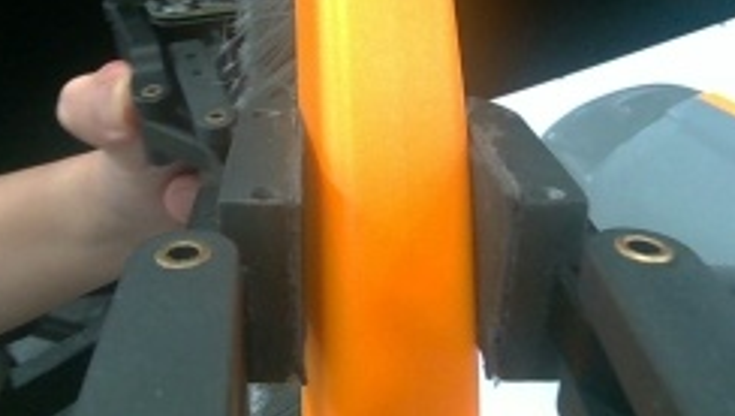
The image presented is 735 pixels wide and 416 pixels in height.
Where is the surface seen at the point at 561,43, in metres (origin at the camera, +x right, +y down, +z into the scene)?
(0.346, -0.295, 1.174)

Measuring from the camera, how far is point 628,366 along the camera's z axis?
64 mm

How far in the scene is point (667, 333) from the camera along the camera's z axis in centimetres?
6.3

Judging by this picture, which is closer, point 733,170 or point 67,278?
point 67,278

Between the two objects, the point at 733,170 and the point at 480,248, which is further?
the point at 733,170

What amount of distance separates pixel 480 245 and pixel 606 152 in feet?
1.071

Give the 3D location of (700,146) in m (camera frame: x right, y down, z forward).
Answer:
(0.184, -0.035, 0.373)

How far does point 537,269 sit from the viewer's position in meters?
0.081

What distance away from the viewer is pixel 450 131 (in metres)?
0.089

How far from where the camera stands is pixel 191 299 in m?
0.064

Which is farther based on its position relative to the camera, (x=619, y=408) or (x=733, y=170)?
(x=733, y=170)

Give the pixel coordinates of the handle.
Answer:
(384, 173)

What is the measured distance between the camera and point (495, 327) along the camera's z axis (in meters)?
0.085

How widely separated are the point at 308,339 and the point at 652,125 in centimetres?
36.5

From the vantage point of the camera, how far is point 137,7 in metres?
0.195

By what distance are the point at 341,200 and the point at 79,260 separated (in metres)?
0.268

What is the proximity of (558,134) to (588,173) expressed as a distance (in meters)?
0.028

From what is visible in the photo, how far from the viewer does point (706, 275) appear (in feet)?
0.239
